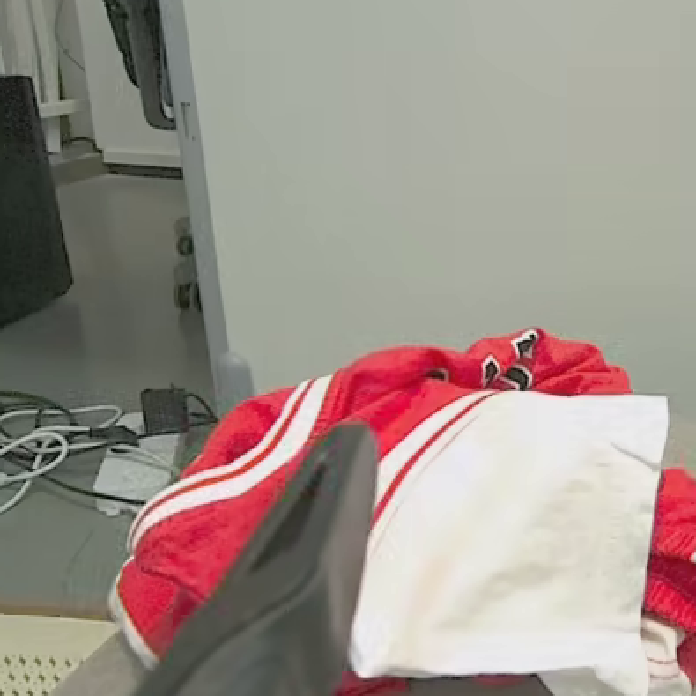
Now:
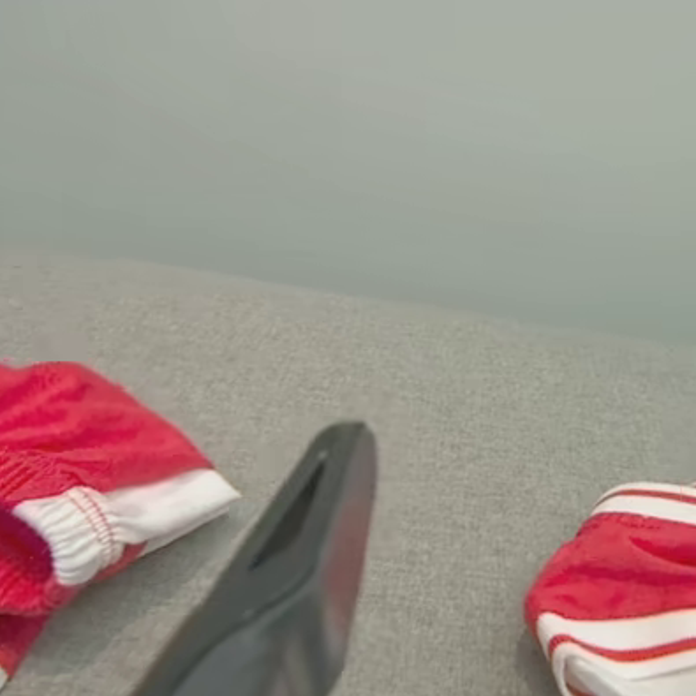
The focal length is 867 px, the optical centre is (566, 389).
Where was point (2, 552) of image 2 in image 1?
[683, 594]
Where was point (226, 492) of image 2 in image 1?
out of view
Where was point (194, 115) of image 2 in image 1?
[657, 297]
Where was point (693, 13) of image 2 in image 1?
out of view
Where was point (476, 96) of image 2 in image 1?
out of view
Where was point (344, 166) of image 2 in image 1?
out of view
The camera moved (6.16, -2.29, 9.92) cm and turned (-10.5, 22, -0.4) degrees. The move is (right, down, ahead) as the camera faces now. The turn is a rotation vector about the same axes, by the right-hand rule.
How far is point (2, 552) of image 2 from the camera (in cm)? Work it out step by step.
Same point in image 1: (683, 594)
Lens distortion: too large to triangulate
Estimated depth ≈ 20.4 cm
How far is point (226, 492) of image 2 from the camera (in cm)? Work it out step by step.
Same point in image 1: out of view, so can't triangulate
Estimated depth ≈ 25.7 cm
